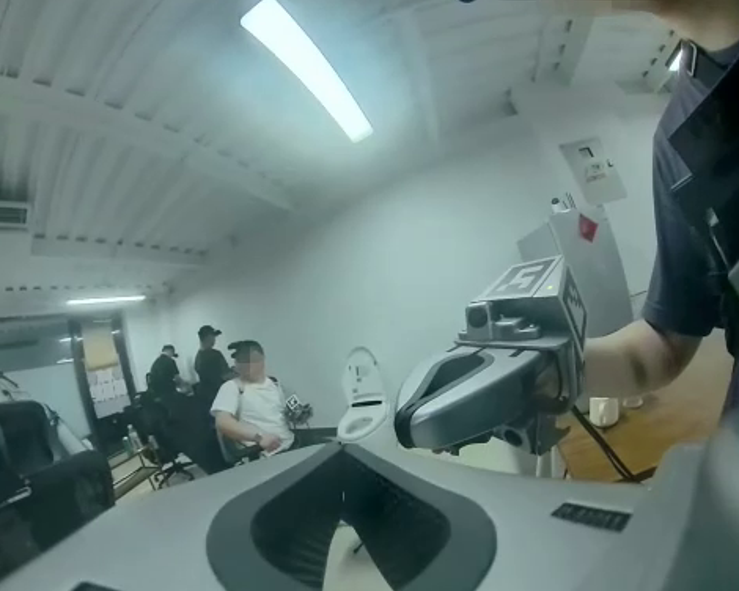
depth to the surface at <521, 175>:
7 ft
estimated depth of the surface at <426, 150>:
8 ft
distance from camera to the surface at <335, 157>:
8 ft
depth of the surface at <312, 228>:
9 ft
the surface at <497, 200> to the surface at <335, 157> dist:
6 ft
